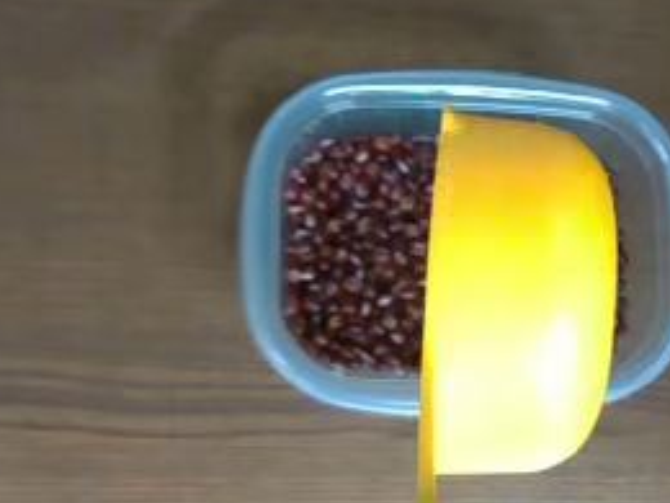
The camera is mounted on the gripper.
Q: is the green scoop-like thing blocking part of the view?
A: It does block part of the view, but it's yellow, not green.
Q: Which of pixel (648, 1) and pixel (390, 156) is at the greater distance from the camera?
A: Pixel (648, 1)
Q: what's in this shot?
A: A yellow cup or scoop tipped on its side over a clear bluish plastic container of small dark red beans or grains, on a brown wood-grain surface.
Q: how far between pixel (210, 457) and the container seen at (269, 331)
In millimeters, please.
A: 92 mm
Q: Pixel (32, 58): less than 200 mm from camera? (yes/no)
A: No
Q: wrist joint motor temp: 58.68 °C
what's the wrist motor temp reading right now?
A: It's reading 58.68 °C.
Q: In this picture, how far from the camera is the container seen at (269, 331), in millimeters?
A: 281 mm
